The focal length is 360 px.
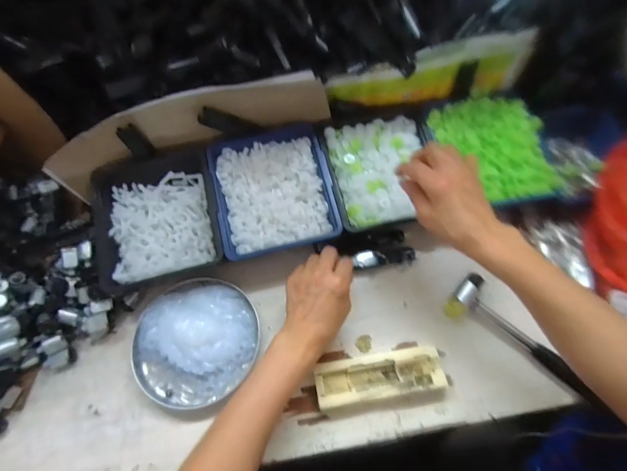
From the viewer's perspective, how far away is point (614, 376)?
29.8 cm

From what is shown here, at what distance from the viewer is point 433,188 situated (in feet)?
1.136

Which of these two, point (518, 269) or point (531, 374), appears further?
point (531, 374)

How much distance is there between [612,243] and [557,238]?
7.5 cm

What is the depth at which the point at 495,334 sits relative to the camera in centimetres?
42.7

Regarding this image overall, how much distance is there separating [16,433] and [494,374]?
535 millimetres

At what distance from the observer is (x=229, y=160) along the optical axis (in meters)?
0.481

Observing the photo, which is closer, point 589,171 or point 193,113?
point 193,113

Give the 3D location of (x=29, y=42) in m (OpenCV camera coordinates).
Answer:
(-0.304, -0.206, 0.388)

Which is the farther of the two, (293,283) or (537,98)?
(537,98)

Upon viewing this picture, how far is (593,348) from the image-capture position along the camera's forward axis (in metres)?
0.307

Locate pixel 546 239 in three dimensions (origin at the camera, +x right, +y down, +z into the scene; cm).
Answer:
(31.5, 0.5, 49.2)

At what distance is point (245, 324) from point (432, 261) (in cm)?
25.1

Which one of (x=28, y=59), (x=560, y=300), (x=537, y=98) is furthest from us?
(x=537, y=98)

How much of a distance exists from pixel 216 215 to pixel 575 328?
386 millimetres

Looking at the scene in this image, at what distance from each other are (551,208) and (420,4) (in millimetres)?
312

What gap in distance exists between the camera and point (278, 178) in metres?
0.478

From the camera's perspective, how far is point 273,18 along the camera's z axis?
0.421 m

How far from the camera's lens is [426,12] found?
42.0 cm

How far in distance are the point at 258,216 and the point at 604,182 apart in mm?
432

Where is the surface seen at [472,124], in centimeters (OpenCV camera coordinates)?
(21.4, -14.9, 48.9)

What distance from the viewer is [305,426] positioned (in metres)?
0.392

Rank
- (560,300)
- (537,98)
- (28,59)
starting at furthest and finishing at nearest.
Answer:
(537,98) → (28,59) → (560,300)
